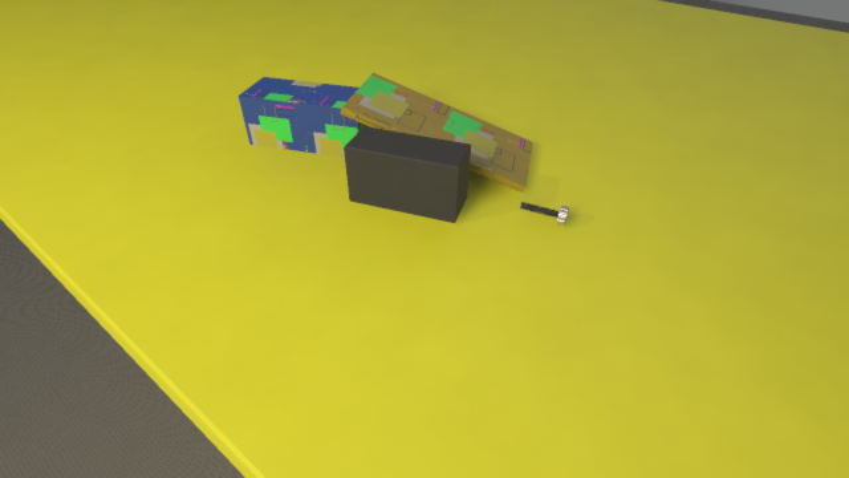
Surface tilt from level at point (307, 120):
90°
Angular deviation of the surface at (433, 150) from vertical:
90°
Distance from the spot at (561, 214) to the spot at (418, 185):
10.4 cm
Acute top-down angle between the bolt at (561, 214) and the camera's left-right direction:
24°
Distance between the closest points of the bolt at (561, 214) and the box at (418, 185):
4.2 cm
